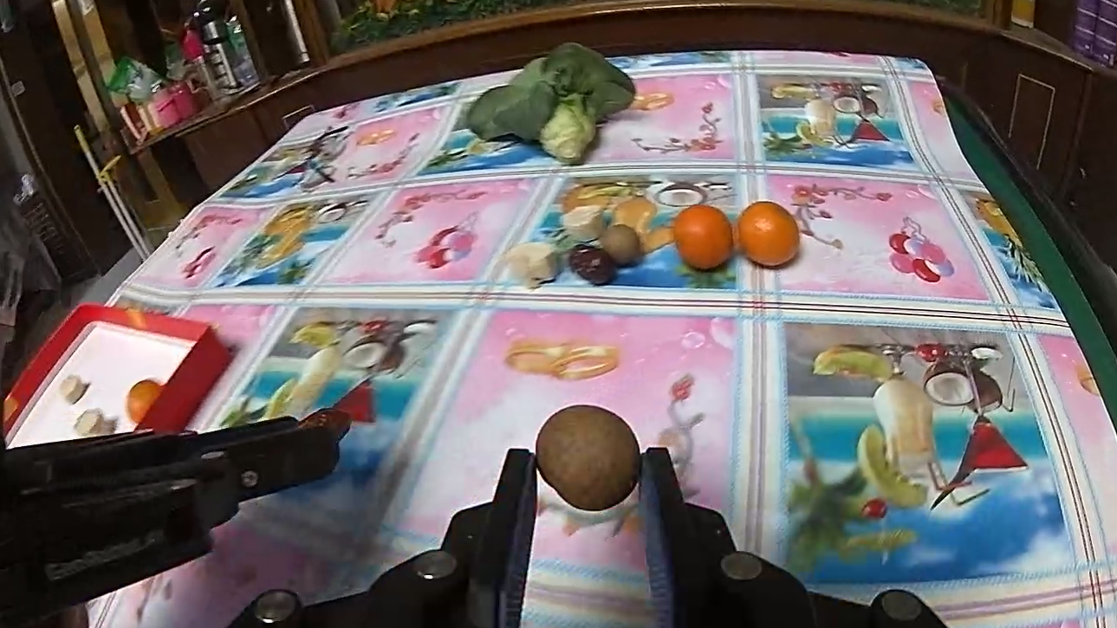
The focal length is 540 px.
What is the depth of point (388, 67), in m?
1.18
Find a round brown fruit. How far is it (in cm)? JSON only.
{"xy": [587, 468], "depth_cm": 11.0}
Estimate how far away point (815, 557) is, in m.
0.15
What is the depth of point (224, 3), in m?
1.20
